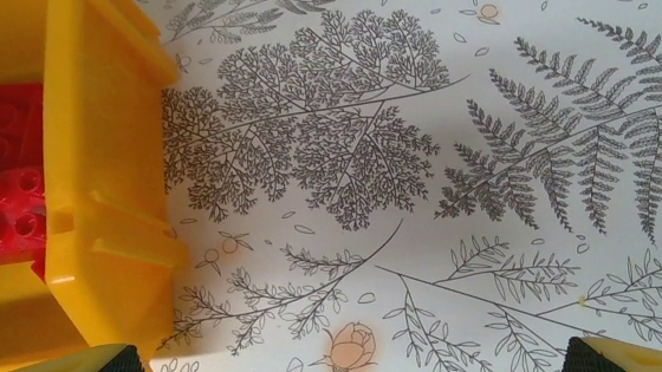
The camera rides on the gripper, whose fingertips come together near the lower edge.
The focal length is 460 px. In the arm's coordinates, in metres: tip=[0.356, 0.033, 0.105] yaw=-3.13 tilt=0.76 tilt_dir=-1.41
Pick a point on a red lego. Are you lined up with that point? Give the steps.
Red lego: pixel (6, 211)
Where the gripper would land if lowered vertically: (384, 350)
Error right in the image ≈ -0.130 m
Error up in the image ≈ 0.051 m
Image right, in the arm's axes = (cos(yaw), sin(yaw)) = (cos(-3.13), sin(-3.13)) = (-1.000, -0.012)
Image up, in the arm's axes = (-sin(yaw), cos(yaw)) = (0.012, -1.000)
Move = error right × image right + error up × image up = -0.130 × (-1.000, -0.012) + 0.051 × (0.012, -1.000) = (0.131, -0.049) m
Goal = tip + move = (0.356, 0.033) + (0.131, -0.049) = (0.487, -0.016) m
Length of the move = √(0.131² + (-0.049)²) = 0.140 m
Lined up (within 0.02 m)? 0.140 ≥ 0.02, so no
